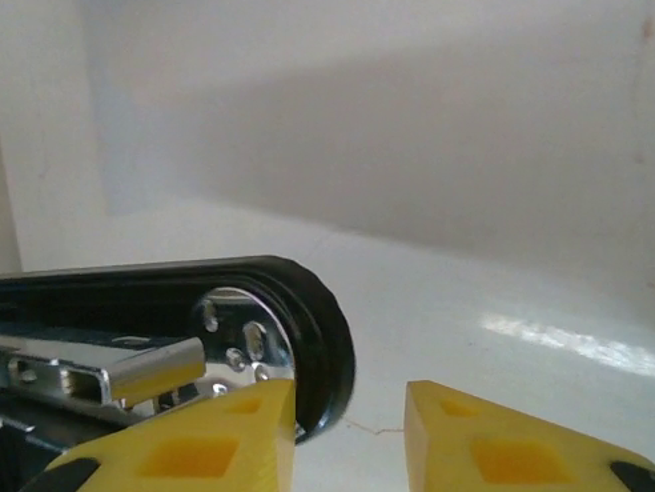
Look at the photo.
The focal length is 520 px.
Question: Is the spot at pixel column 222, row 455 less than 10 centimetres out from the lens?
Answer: yes

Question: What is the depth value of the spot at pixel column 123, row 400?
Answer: around 9.2 centimetres

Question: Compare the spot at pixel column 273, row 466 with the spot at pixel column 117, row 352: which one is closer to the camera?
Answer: the spot at pixel column 273, row 466

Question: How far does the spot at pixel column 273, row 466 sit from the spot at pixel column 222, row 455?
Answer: around 0.7 centimetres

